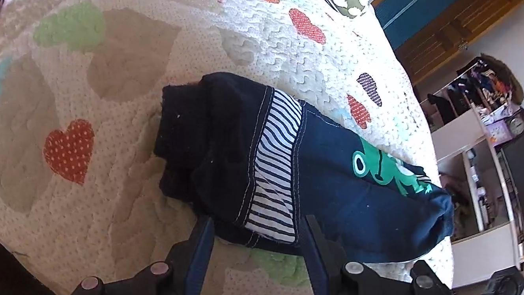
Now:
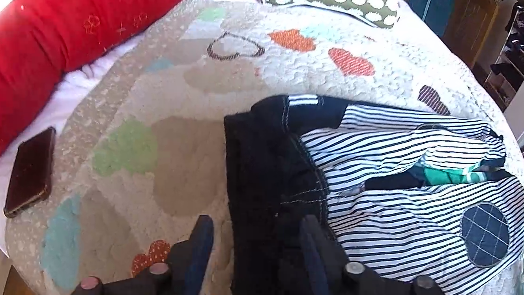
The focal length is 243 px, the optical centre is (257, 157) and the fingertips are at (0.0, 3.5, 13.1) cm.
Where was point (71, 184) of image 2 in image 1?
[5, 49]
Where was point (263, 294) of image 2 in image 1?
[181, 196]
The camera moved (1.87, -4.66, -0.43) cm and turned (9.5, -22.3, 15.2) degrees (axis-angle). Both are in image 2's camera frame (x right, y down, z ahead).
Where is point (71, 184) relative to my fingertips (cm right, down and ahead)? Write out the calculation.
In image 1: (5, 49)
Lens distortion: too large to triangulate
Depth ≈ 21.1 cm
Right of the camera ≈ -20.7 cm
Down from the camera ≈ 3.0 cm
From the fingertips = (right, down, depth) − fingertips = (-20.7, 3.0, 21.1) − (0.0, 3.5, 13.1) = (-20.7, -0.5, 8.0) cm
Between the fingers? no
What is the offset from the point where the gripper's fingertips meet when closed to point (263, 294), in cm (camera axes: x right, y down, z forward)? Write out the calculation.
In image 1: (181, 196)
Lens distortion: too large to triangulate
Depth ≈ 16.6 cm
Right of the camera ≈ 0.5 cm
Down from the camera ≈ 10.6 cm
From the fingertips = (right, down, depth) − fingertips = (0.5, 10.6, 16.6) − (0.0, 3.5, 13.1) = (0.5, 7.1, 3.5) cm
Between the fingers? no
